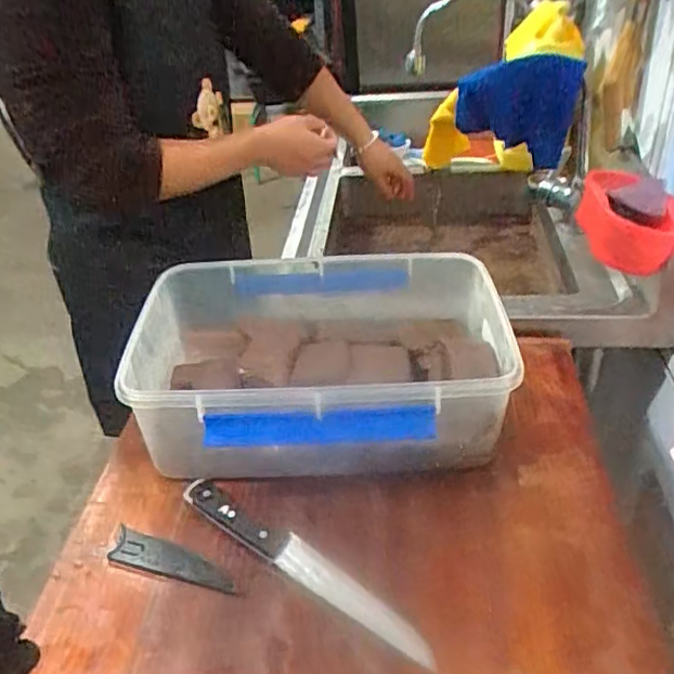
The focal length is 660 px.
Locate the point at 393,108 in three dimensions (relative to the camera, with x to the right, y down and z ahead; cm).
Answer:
(14.5, -58.2, 169.6)

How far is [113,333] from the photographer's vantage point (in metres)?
1.099

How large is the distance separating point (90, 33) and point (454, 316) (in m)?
0.567

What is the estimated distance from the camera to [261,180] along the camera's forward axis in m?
2.438

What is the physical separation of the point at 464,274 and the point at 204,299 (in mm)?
348

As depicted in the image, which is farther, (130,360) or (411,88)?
(411,88)

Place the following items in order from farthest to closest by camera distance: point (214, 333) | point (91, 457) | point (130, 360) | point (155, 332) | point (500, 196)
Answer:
point (91, 457)
point (500, 196)
point (214, 333)
point (155, 332)
point (130, 360)

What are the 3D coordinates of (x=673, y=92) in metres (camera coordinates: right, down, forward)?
(0.485, -0.352, 0.958)

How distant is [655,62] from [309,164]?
0.553 metres

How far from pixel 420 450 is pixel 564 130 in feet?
2.096

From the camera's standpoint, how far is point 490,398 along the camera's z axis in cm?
66.6

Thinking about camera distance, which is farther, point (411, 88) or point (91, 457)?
point (91, 457)

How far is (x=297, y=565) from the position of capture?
0.649 meters

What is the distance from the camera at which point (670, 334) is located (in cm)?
91.8

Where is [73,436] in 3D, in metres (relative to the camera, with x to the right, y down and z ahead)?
(-0.754, 0.283, 1.899)

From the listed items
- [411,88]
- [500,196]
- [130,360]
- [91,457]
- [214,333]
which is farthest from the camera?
[91,457]

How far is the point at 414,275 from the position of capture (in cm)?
89.1

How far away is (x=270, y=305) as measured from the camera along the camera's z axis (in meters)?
0.920

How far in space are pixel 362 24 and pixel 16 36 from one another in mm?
1198

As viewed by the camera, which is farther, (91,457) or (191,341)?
(91,457)

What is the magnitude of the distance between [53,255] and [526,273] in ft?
2.746

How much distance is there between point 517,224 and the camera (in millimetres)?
1297

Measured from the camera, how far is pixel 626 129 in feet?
3.534
